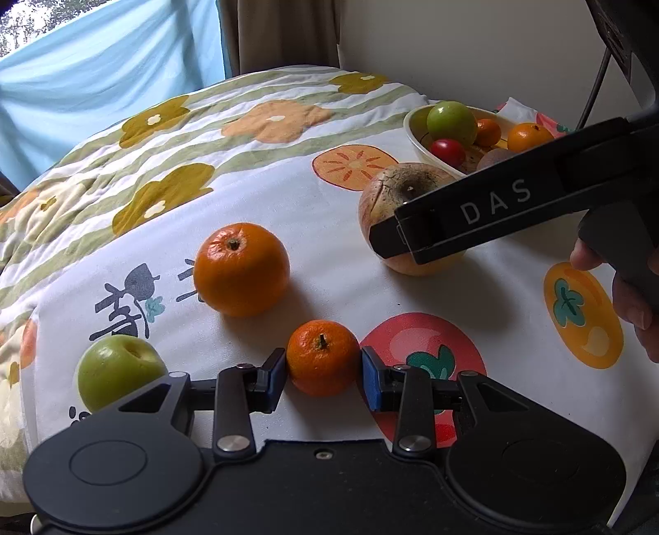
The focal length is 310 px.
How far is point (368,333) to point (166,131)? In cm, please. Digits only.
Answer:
91.5
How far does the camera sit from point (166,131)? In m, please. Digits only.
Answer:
0.758
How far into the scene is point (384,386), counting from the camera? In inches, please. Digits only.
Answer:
4.1
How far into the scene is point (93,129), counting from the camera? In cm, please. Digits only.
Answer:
94.2
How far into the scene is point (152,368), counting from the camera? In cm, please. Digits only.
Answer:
13.5
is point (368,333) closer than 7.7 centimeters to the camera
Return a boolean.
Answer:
False
